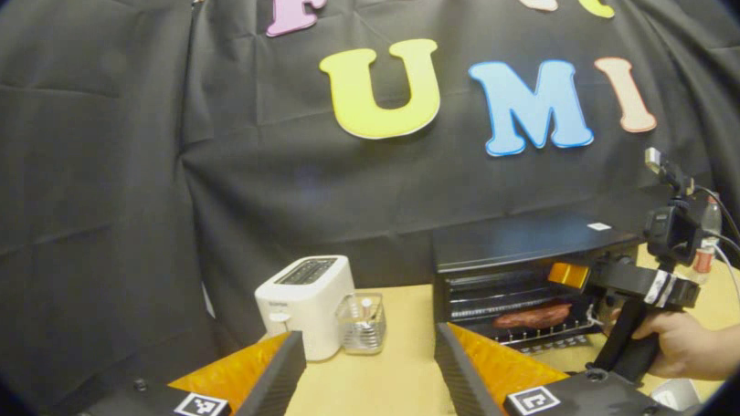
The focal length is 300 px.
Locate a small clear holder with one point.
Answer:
(362, 322)

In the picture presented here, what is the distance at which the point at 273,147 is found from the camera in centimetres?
80.9

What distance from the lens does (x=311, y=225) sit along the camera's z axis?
2.730 ft

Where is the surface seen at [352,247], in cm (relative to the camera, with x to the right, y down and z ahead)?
(-5.1, 13.0, 83.2)

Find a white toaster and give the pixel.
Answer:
(307,305)

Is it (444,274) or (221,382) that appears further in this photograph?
(444,274)

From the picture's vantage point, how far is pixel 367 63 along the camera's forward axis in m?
0.780

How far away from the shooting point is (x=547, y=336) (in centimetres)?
39.5

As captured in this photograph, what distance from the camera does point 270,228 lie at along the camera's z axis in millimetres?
841

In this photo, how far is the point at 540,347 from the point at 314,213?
683 millimetres

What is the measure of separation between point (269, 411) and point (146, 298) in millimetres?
749

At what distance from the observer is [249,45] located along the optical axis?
32.21 inches

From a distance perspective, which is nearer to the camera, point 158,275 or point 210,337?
point 158,275

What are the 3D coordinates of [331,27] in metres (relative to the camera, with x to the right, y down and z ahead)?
(-0.124, -0.677, 0.789)

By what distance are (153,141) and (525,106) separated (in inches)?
43.60

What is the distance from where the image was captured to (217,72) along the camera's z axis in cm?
82.0

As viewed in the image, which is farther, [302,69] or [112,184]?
[302,69]

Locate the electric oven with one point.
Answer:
(519, 280)

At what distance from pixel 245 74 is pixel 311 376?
987 mm

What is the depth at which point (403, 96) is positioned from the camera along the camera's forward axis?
0.779m
